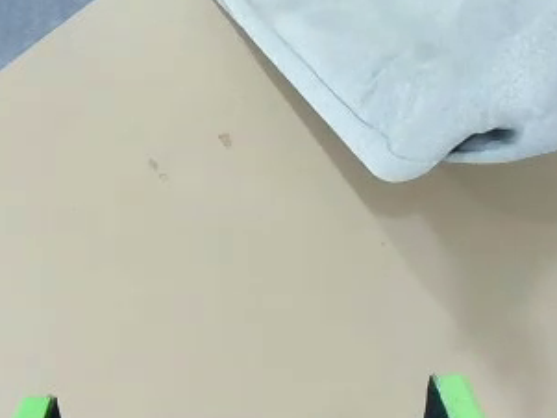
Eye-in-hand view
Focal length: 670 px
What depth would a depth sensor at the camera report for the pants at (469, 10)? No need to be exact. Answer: 487 mm
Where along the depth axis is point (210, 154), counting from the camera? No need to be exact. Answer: 494 mm
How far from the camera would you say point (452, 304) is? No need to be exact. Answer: 438 mm
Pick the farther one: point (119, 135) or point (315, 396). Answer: point (119, 135)
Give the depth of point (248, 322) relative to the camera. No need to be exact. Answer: 457 mm
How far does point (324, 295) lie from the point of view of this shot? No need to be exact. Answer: 454 mm
